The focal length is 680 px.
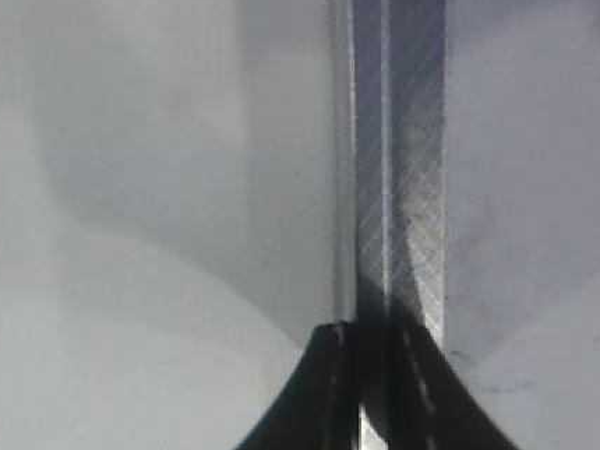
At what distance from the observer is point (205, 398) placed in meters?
0.13

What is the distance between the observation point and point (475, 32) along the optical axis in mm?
104

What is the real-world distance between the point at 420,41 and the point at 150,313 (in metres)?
0.07

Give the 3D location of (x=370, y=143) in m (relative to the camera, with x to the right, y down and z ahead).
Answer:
(0.011, -0.013, 0.108)

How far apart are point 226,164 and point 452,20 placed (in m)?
0.04

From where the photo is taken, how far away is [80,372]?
12.6cm

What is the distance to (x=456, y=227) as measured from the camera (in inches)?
4.49

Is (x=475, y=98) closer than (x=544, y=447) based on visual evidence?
Yes

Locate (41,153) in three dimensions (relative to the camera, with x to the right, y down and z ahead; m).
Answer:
(-0.041, -0.012, 0.114)

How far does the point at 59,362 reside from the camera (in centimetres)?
12.5

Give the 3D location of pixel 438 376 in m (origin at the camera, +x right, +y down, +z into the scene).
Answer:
(0.020, 0.021, 0.096)

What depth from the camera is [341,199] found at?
0.11 meters

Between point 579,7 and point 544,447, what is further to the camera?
point 544,447

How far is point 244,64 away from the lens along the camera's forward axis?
110mm

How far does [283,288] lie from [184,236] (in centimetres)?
2.0

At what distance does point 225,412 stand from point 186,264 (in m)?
0.03

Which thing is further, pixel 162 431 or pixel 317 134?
pixel 162 431

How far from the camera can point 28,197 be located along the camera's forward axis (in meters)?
0.12

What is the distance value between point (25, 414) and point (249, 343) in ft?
0.13

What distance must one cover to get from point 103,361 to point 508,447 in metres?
0.07

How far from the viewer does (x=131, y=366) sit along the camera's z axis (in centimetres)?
12.7
